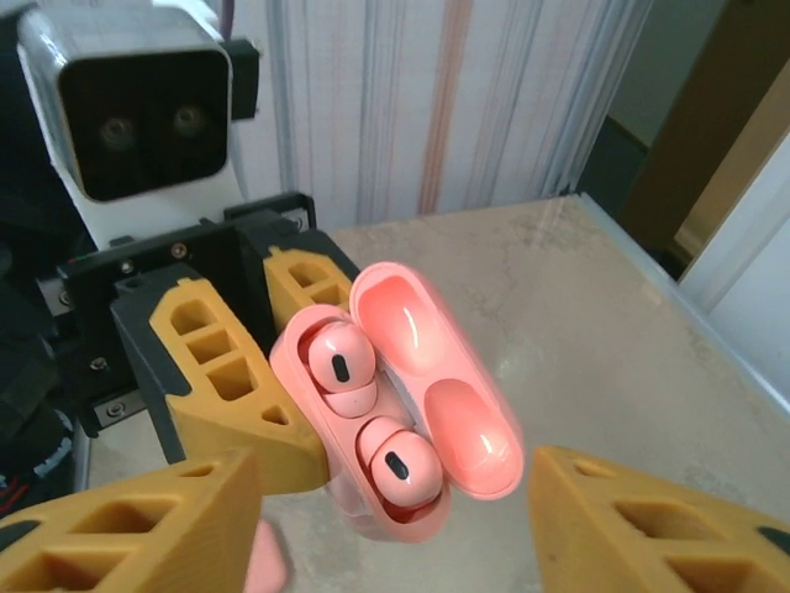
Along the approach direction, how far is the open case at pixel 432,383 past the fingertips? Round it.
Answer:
2 cm.
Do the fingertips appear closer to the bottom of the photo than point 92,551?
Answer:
No.
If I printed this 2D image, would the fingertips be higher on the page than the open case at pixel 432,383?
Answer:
No.
